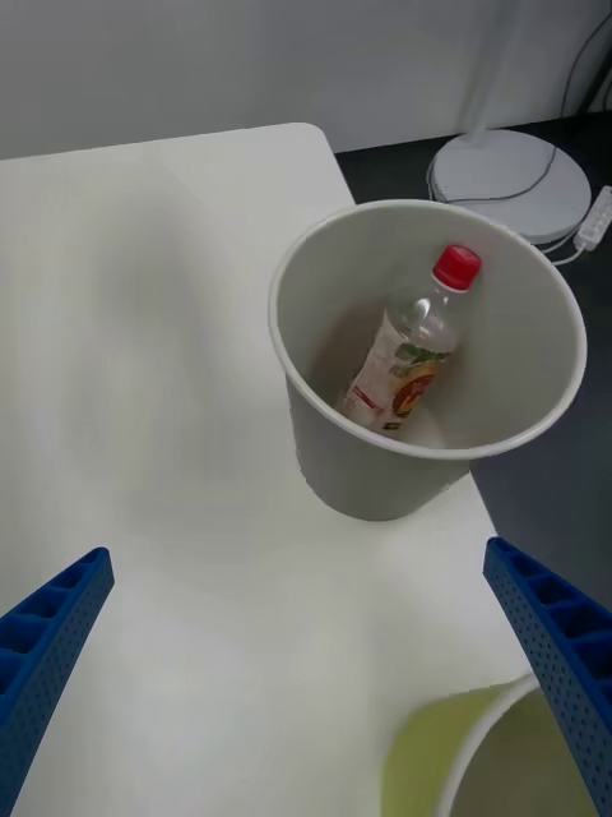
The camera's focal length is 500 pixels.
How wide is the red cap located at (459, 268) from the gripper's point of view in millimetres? about 31 millimeters
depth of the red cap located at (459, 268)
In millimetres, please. about 373 millimeters
